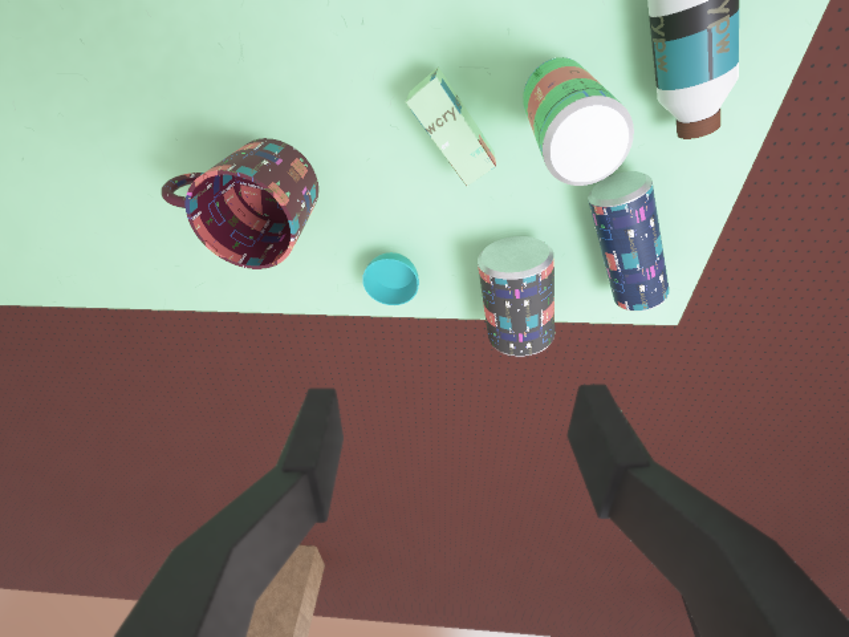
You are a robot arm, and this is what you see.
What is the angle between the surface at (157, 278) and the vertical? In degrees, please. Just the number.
90
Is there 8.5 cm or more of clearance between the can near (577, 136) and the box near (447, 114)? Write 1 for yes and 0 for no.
0
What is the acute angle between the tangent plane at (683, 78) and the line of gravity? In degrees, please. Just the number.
54
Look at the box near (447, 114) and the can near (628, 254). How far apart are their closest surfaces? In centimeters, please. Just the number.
9.3
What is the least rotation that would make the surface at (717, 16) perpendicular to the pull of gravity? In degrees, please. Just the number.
11
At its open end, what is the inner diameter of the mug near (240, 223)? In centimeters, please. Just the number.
8.5
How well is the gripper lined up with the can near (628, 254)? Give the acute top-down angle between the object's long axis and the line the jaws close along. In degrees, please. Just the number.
65
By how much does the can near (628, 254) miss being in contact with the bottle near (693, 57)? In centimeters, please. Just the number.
3.5
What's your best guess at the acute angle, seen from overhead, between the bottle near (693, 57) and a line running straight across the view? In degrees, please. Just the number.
66
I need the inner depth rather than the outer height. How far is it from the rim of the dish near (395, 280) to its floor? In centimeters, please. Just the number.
2.3
